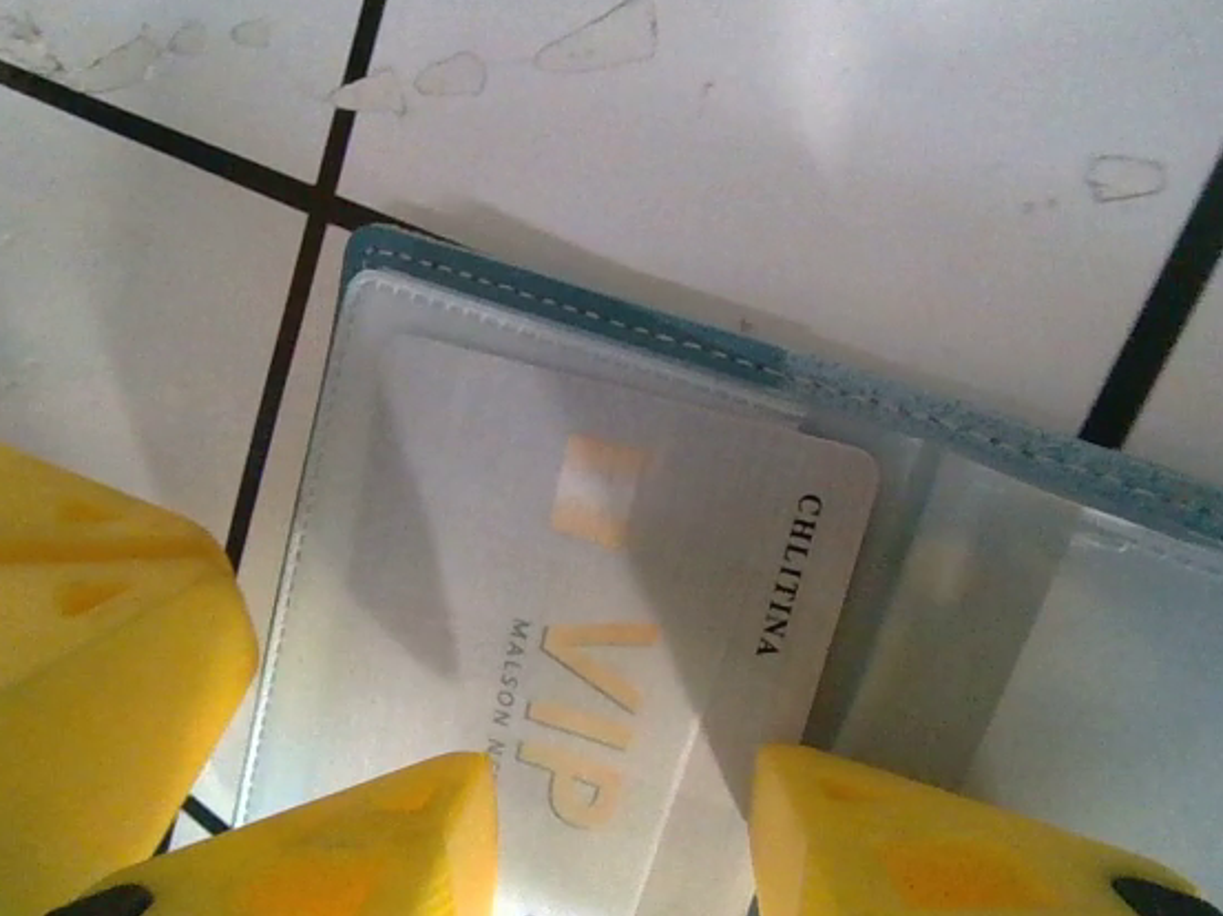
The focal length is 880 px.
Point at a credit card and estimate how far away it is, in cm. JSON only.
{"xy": [624, 578], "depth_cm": 9.4}
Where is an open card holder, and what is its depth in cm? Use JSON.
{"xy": [560, 299], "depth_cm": 9.8}
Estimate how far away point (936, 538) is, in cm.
8.2
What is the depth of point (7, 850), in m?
0.066
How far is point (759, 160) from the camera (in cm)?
9.3
